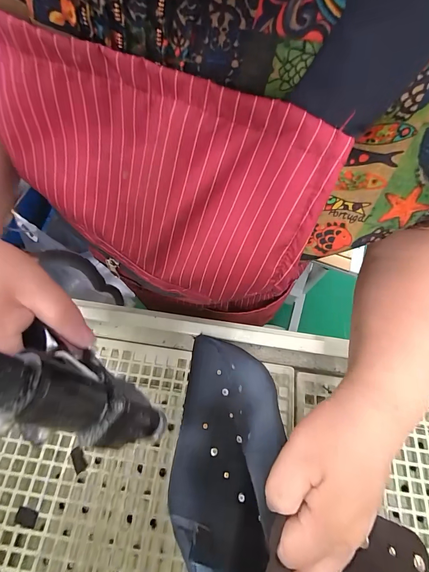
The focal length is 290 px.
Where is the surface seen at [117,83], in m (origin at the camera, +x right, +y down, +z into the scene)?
(-0.050, -0.104, 0.135)

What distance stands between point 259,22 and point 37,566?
55.7 cm

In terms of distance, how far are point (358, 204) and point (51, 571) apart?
1.681 feet

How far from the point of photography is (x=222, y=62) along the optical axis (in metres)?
0.119

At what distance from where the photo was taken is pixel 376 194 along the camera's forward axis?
15.1cm

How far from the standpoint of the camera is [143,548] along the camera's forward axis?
38.2 cm

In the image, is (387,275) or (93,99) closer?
(93,99)

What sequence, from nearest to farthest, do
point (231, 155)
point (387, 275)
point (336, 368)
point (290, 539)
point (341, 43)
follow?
point (341, 43)
point (231, 155)
point (290, 539)
point (387, 275)
point (336, 368)

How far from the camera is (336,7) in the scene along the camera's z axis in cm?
10.0

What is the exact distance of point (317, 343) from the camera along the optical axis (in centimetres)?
33.4

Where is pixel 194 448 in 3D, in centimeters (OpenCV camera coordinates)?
(-2.2, 16.8, 32.4)

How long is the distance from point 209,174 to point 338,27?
8.2cm

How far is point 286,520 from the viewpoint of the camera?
207 mm

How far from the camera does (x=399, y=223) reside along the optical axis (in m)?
0.156

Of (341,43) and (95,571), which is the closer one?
(341,43)

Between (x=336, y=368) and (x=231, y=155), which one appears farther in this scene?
(x=336, y=368)

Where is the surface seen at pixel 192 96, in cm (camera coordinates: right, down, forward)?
(-1.0, -9.0, 12.7)

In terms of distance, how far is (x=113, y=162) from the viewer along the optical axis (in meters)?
0.172

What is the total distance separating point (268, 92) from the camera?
0.398 feet

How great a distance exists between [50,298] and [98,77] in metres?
0.133

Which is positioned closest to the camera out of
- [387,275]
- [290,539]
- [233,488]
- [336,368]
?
[290,539]

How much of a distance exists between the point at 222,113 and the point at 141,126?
0.049 m

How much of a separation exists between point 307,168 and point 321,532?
0.209 metres
